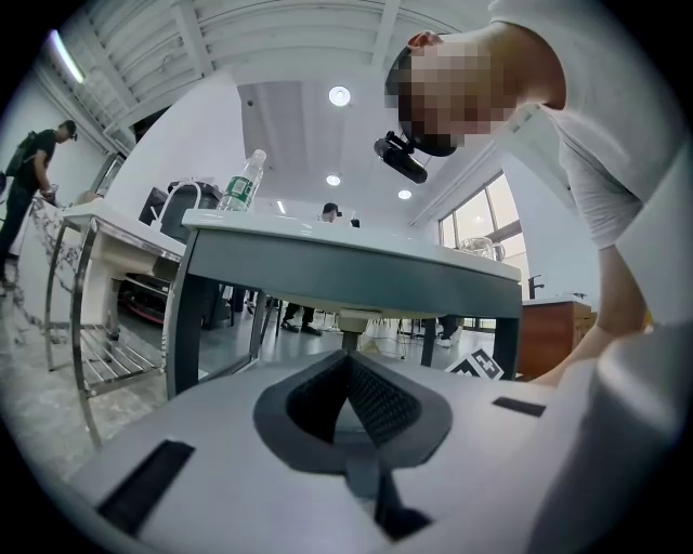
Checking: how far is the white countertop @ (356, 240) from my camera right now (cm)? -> ~22.7 cm
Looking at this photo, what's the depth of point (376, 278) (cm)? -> ~23.0 cm
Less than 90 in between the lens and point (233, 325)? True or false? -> true
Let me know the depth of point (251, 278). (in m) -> ~0.214 m
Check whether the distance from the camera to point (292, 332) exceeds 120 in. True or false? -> false
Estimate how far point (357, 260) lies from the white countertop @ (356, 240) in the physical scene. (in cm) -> ~2.8 cm
